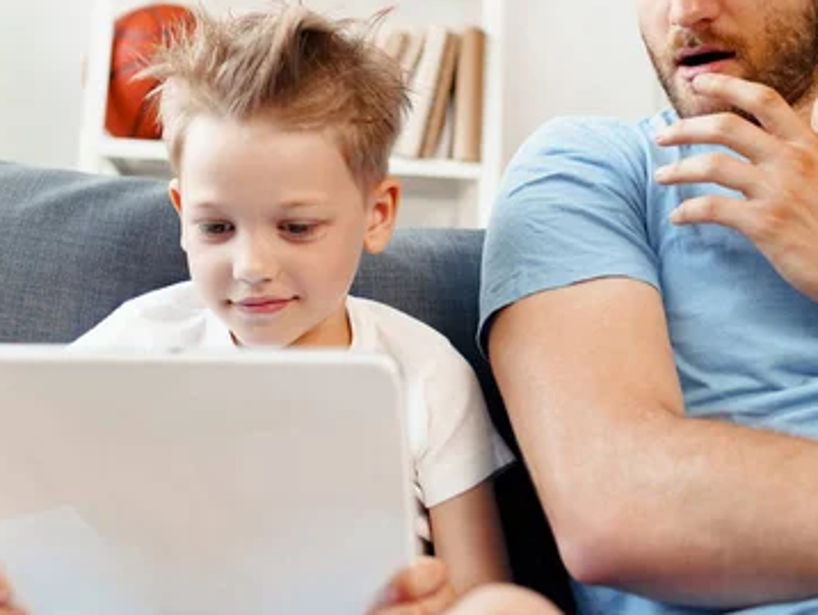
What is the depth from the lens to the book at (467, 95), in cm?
279.1
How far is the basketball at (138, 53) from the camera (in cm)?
265.2
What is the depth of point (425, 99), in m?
2.770
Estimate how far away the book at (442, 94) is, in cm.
279.1
